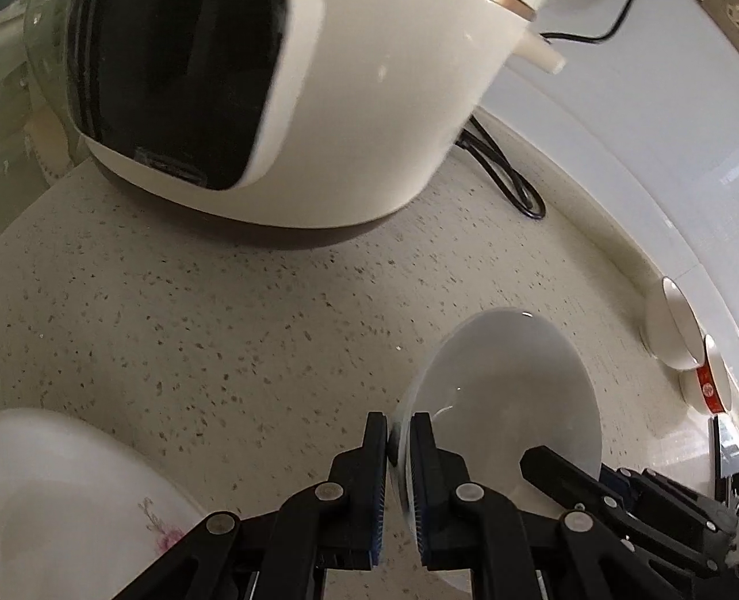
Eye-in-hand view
(1) Need the farther of the cream rice cooker @ (287,78) and the point at (639,437) from the camera.
Solution: the point at (639,437)
(2) Find the real distance, not the image one, between the cream rice cooker @ (287,78) and the speckled table @ (172,308).
Solution: 113 mm
(3) Please identify which of the point at (642,239) and the speckled table @ (172,308) is nearest the camera.
Solution: the speckled table @ (172,308)
(4) depth from camera for the point at (241,457)
Solution: 130 mm
(5) Which one is less deep in the scene, the point at (366,476) or the point at (218,453)?
Solution: the point at (366,476)
(6) the point at (251,535) vs the point at (215,309), which is further away
Solution: the point at (215,309)
